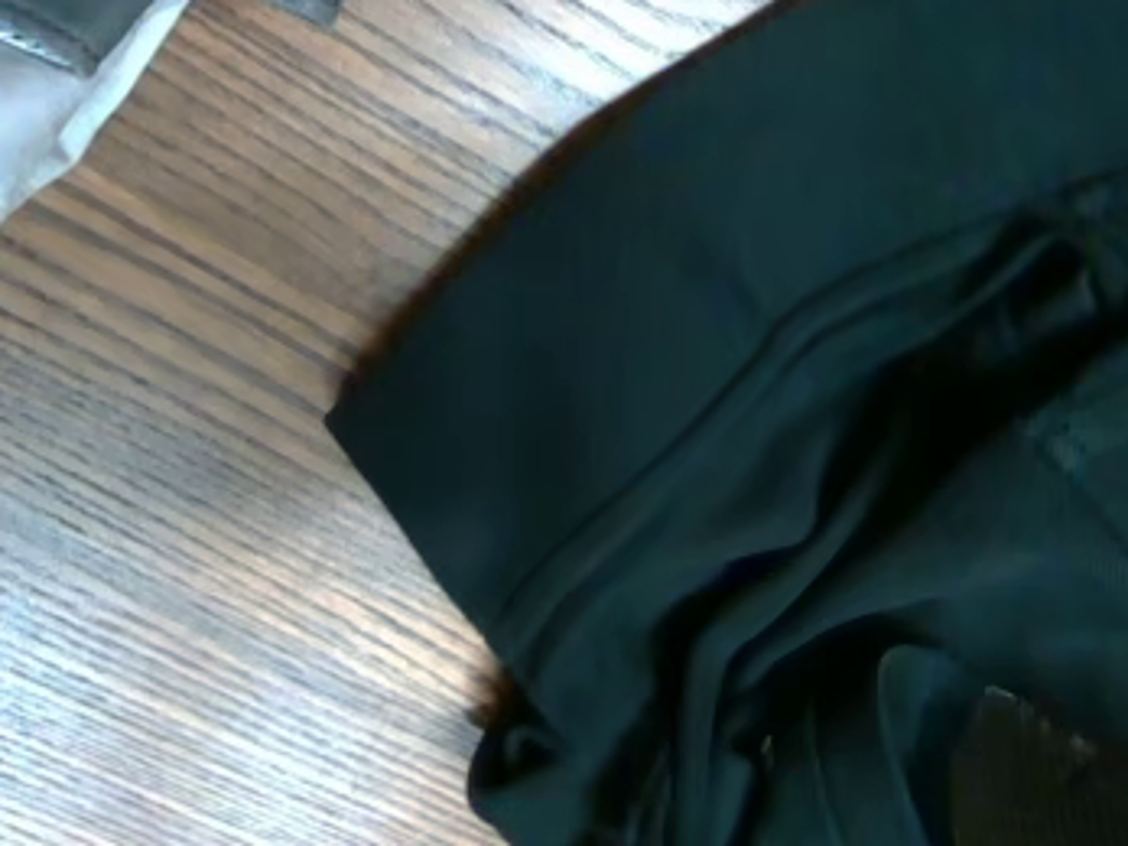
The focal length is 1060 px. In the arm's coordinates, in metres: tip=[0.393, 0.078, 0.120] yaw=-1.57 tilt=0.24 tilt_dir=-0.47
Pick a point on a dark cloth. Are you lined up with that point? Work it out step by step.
Dark cloth: pixel (905, 405)
Going straight down, the gripper lands at: (396, 376)
Offset right in the image ≈ 0.102 m
Offset up in the image ≈ -0.006 m
Image right, in the arm's axes = (cos(yaw), sin(yaw)) = (cos(-1.57), sin(-1.57)) = (0.001, -1.000)
Image up, in the arm's axes = (-sin(yaw), cos(yaw)) = (1.000, 0.001)
Move = offset right × image right + offset up × image up = 0.102 × (0.001, -1.000) + (-0.006) × (1.000, 0.001) = (-0.006, -0.102) m
Goal = tip + move = (0.393, 0.078) + (-0.006, -0.102) = (0.387, -0.024) m
Length of the move = √((-0.006)² + (-0.102)²) = 0.102 m
Lined up (within 0.02 m)? 0.102 ≥ 0.02, so no
